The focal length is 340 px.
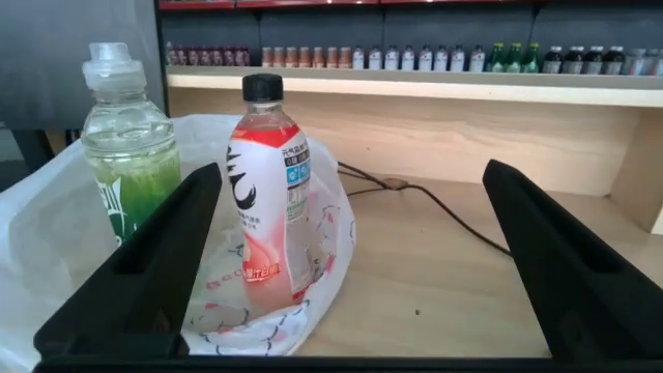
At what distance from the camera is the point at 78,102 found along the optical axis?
48.0 cm

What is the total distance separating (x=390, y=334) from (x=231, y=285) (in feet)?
0.516

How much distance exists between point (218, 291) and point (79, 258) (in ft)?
0.394

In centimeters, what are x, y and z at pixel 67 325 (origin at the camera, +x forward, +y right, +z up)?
(6.3, -4.9, -2.7)

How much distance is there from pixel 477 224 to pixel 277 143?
0.303 m

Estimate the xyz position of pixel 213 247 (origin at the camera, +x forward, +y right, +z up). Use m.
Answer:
(0.378, -0.130, -0.071)

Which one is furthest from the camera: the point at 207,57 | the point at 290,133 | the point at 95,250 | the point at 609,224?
the point at 207,57

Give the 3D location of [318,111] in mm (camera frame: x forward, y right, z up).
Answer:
(541, -19, 116)

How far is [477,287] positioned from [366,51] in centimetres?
157.3

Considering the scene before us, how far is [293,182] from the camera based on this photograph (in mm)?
246

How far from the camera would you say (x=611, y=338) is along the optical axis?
0.221 ft

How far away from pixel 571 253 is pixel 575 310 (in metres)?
0.013

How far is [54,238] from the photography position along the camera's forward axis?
10.37 inches

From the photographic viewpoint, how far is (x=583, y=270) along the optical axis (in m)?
0.077

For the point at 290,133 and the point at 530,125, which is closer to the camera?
the point at 290,133

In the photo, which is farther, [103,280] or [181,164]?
[181,164]

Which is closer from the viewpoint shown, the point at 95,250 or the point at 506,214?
the point at 506,214

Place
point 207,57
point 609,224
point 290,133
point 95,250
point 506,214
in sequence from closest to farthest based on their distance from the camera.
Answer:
point 506,214, point 290,133, point 95,250, point 609,224, point 207,57

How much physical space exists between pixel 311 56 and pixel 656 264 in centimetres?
156.2

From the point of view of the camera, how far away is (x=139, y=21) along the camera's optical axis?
45.9cm

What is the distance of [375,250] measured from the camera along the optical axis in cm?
38.1

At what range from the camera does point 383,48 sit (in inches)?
66.27

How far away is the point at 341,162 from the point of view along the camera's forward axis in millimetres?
575
